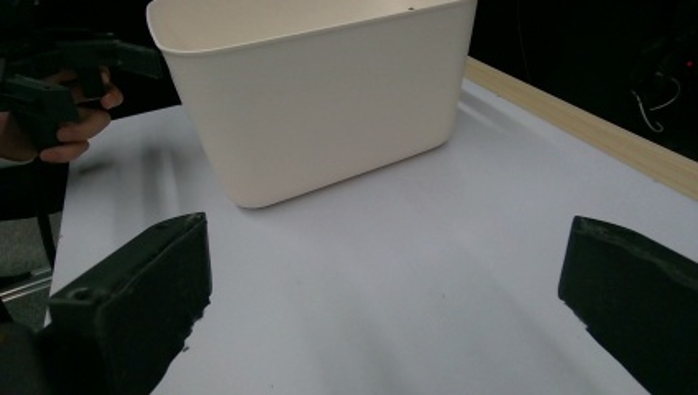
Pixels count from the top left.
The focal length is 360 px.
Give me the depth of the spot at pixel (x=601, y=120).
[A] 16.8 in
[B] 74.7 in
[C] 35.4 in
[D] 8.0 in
A
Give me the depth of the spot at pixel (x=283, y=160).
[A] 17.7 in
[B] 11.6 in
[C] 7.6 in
B
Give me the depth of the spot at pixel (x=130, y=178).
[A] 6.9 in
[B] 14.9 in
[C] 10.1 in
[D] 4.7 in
B
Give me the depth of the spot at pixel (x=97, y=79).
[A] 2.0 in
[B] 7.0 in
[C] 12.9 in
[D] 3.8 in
C
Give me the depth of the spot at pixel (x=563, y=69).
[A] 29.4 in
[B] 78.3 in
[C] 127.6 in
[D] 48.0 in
D
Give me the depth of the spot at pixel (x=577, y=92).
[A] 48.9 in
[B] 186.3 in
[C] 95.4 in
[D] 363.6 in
A
